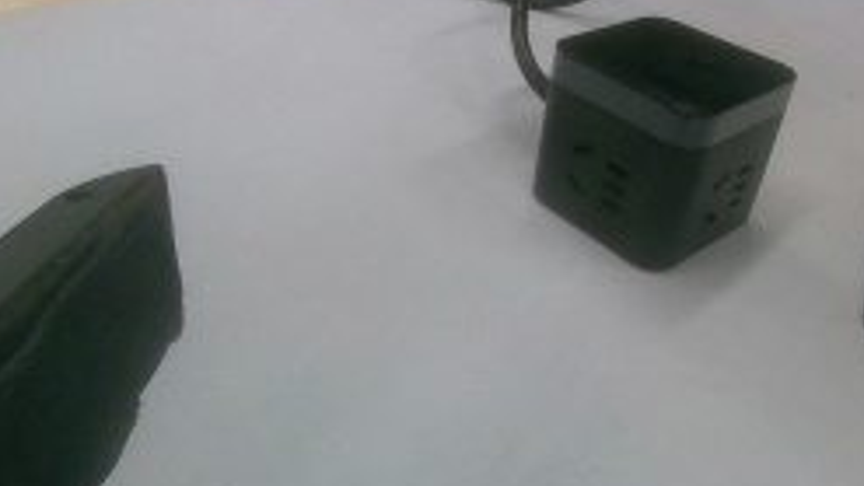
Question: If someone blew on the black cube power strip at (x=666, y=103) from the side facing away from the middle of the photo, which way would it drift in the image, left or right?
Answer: left

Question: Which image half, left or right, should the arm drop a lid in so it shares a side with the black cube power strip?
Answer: right

